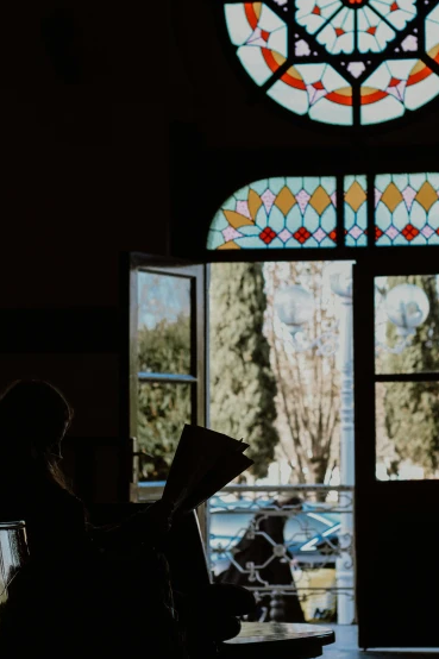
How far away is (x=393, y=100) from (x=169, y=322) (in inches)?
72.0

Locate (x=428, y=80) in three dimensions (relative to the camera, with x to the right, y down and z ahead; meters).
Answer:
(1.19, -1.41, 7.04)

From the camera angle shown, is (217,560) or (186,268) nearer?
(186,268)

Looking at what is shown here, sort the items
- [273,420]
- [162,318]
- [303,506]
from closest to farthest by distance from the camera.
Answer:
[162,318] → [303,506] → [273,420]

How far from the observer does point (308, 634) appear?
7.13 ft

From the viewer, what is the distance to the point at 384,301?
22.4 feet

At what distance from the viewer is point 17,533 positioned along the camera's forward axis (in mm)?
854

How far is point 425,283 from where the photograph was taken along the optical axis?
679cm

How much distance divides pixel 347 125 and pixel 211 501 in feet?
12.3

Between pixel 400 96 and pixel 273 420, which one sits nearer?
pixel 400 96

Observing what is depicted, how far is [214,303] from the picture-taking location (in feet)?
54.5

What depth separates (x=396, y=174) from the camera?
6.97 meters

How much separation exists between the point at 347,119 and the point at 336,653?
2964 millimetres

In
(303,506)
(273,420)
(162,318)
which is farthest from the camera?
(273,420)

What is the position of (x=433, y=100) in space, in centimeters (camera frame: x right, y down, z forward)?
(121, -129, 699)

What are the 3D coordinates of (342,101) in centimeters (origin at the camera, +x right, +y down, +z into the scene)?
(70, -131, 712)

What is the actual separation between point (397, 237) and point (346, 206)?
13.3 inches

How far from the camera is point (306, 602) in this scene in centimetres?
1192

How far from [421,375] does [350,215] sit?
38.7 inches

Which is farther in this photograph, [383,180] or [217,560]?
[217,560]

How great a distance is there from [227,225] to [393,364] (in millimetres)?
1229

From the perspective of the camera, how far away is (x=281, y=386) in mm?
17118

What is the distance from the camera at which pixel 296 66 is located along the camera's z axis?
7.18m
